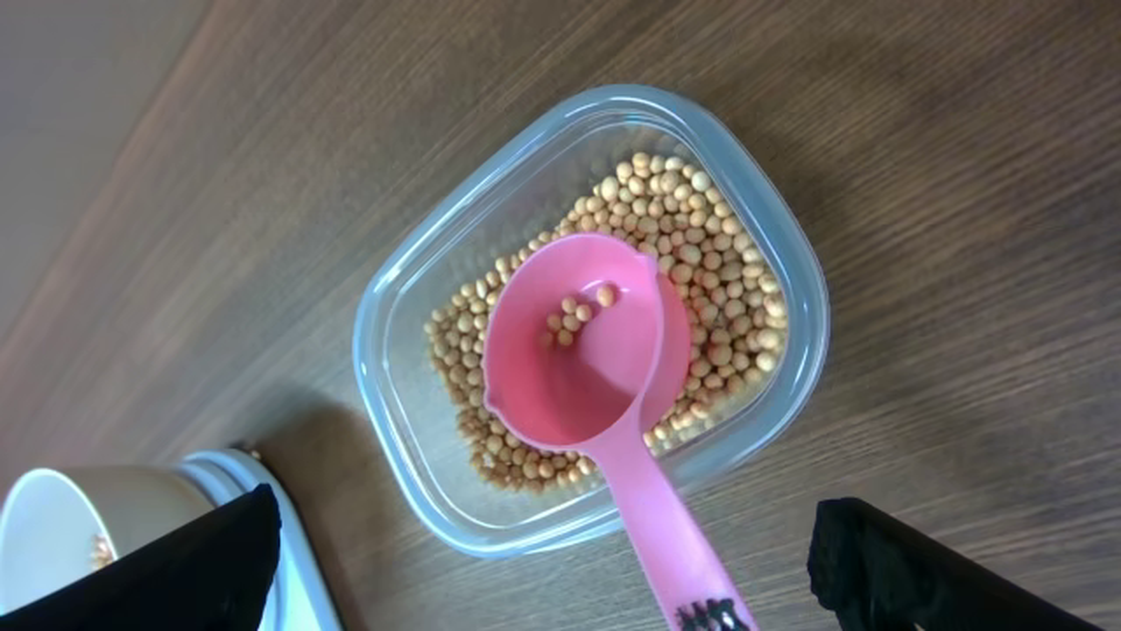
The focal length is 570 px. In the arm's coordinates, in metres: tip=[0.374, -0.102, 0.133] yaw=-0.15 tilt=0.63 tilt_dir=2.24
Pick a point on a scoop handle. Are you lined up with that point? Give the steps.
Scoop handle: at (687, 575)
Going straight down, the gripper lands at: (705, 416)
Gap right in the picture ≈ 0.007 m, after correcting for the viewing angle (in raw pixels, the point is left of the landing spot)
Gap up in the picture ≈ -0.033 m
Picture right, in the arm's axes = (cos(yaw), sin(yaw)) = (cos(-0.15), sin(-0.15)) = (0.989, -0.149)
Picture up, in the arm's axes = (-sin(yaw), cos(yaw)) = (0.149, 0.989)
Move = gap right · picture right + gap up · picture up = 0.007 · (0.989, -0.149) + (-0.033) · (0.149, 0.989) = (0.002, -0.034) m
New position = tip + move = (0.374, -0.102) + (0.002, -0.034) = (0.376, -0.136) m
Distance to move = √(0.002² + (-0.034)²) = 0.034 m
Lined up (within 0.02 m)? 0.034 ≥ 0.02, so no
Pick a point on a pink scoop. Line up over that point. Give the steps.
Pink scoop: at (578, 397)
Going straight down, the gripper lands at: (705, 416)
Gap right in the picture ≈ -0.047 m
Gap up in the picture ≈ 0.002 m
Picture right, in the arm's axes = (cos(yaw), sin(yaw)) = (cos(-0.15), sin(-0.15)) = (0.989, -0.149)
Picture up, in the arm's axes = (-sin(yaw), cos(yaw)) = (0.149, 0.989)
Move = gap right · picture right + gap up · picture up = -0.047 · (0.989, -0.149) + 0.002 · (0.149, 0.989) = (-0.046, 0.009) m
New position = tip + move = (0.374, -0.102) + (-0.046, 0.009) = (0.328, -0.093) m
Distance to move = √((-0.046)² + 0.009²) = 0.047 m
Lined up to begin with (within 0.02 m)? 0.047 ≥ 0.02, so no
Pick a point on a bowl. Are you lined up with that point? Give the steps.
Bowl: at (617, 121)
Going straight down, the gripper lands at: (705, 416)
Gap right in the picture ≈ -0.021 m
Gap up in the picture ≈ 0.092 m
Picture right, in the arm's axes = (cos(yaw), sin(yaw)) = (cos(-0.15), sin(-0.15)) = (0.989, -0.149)
Picture up, in the arm's axes = (-sin(yaw), cos(yaw)) = (0.149, 0.989)
Move = gap right · picture right + gap up · picture up = -0.021 · (0.989, -0.149) + 0.092 · (0.149, 0.989) = (-0.007, 0.094) m
New position = tip + move = (0.374, -0.102) + (-0.007, 0.094) = (0.367, -0.008) m
Distance to move = √((-0.007)² + 0.094²) = 0.094 m
Lined up (within 0.02 m)? 0.094 ≥ 0.02, so no
